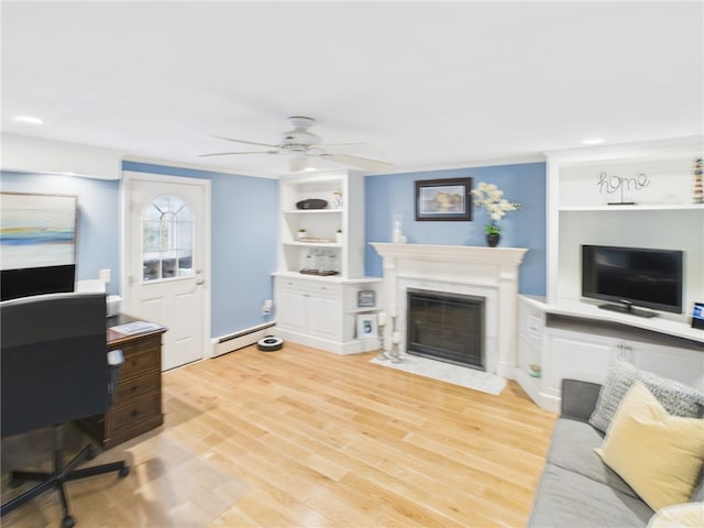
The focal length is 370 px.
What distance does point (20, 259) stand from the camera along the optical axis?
297cm

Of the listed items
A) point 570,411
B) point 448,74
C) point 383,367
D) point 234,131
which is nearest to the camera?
point 448,74

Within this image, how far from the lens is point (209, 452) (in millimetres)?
2611

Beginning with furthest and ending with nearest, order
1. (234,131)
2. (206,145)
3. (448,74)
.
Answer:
1. (206,145)
2. (234,131)
3. (448,74)

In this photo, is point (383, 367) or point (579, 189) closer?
point (579, 189)

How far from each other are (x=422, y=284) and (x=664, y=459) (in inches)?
120

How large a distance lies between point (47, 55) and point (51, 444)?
2622 mm

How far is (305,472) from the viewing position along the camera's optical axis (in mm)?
2410

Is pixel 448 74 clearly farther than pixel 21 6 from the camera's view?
Yes

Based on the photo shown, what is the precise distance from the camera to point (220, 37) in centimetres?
135

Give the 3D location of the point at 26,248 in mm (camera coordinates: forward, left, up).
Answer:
(3006, 2631, 129)

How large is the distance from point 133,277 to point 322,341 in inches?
89.0

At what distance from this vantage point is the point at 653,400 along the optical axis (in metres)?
1.68

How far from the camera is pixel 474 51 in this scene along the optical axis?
1.44 meters

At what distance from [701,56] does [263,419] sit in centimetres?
338

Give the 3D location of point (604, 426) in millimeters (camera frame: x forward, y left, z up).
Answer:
(1993, -1355, -871)

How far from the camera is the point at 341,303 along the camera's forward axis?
4598 mm

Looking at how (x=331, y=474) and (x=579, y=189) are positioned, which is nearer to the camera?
(x=331, y=474)

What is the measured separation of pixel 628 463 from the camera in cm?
161

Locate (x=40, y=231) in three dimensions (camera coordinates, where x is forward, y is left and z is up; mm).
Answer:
(3078, 2585, 269)

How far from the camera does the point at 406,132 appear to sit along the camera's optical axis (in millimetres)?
2693

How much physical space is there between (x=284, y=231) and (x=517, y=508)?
13.4 feet

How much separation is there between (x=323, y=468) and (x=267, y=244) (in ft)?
10.8
